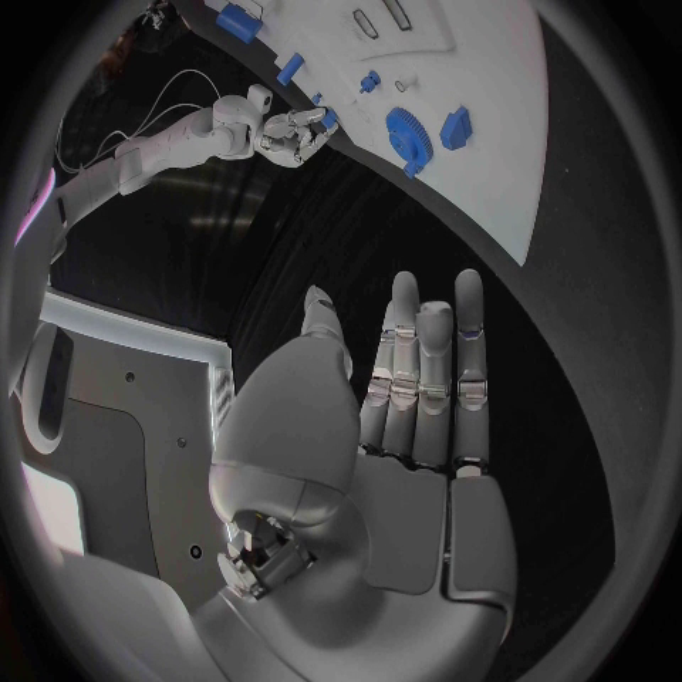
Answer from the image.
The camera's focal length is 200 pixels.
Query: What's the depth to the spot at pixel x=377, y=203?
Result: 74.5 cm
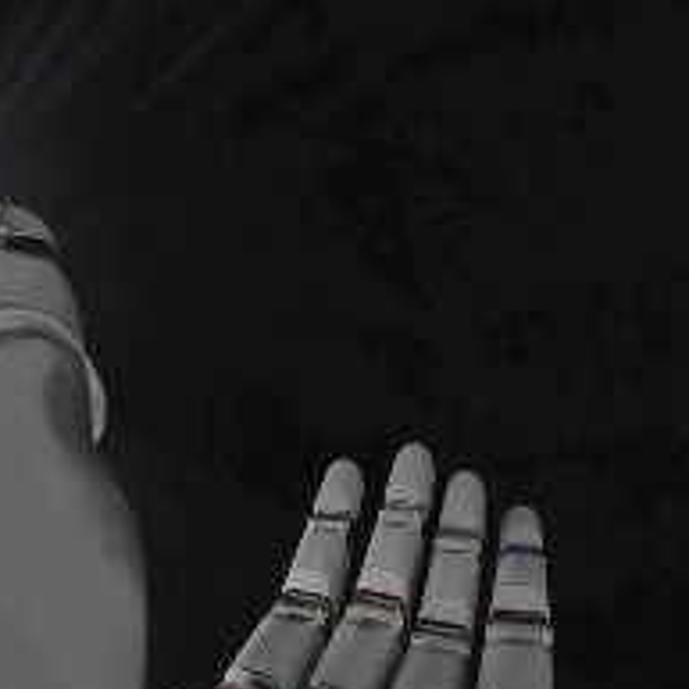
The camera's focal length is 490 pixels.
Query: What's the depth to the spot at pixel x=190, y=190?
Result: 81.7 cm
